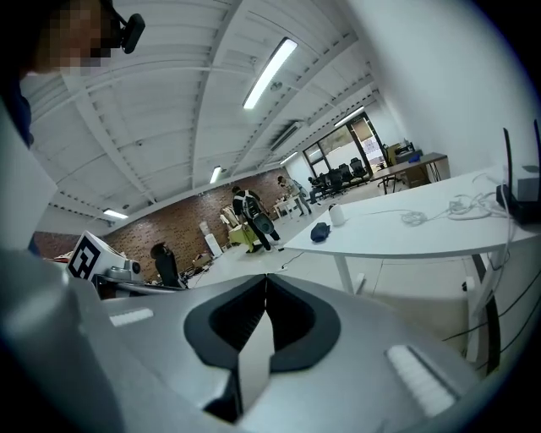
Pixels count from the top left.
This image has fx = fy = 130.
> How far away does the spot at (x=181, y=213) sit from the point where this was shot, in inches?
163.4 inches
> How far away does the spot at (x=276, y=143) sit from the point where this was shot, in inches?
157.2 inches
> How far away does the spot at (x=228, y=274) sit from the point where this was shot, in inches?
98.7 inches
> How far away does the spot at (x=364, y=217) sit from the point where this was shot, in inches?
21.7 inches
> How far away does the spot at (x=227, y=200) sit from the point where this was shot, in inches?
200.1 inches
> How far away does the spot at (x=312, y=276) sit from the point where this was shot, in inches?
54.8 inches
